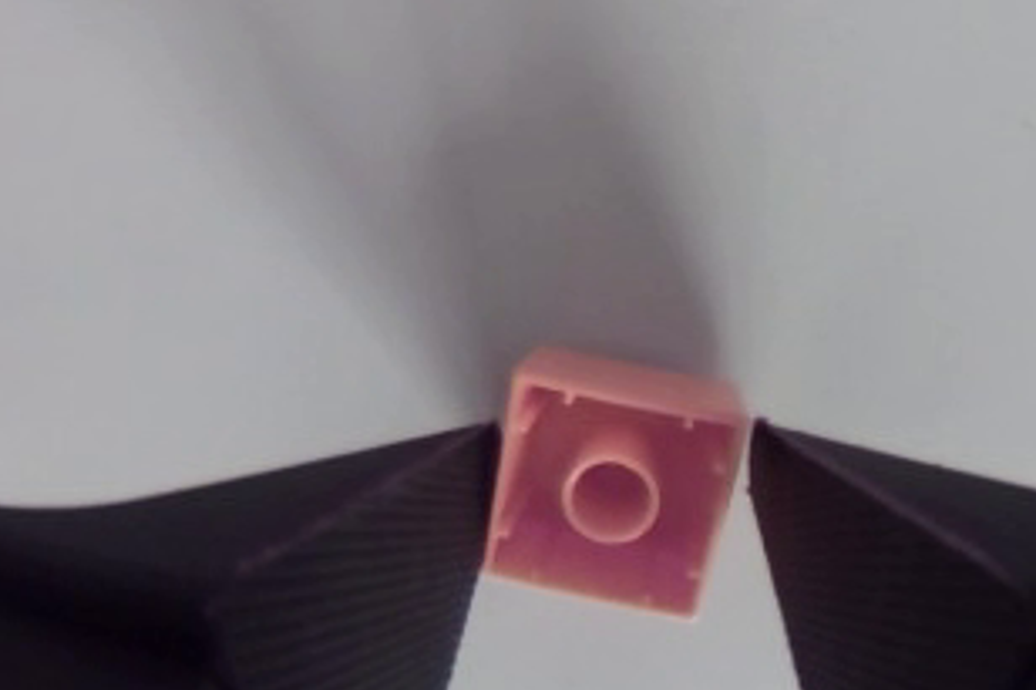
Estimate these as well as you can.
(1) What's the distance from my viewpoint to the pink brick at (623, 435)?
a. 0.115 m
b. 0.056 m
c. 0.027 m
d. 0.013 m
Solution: a.
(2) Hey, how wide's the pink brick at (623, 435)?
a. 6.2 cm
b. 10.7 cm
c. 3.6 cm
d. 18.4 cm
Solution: c.
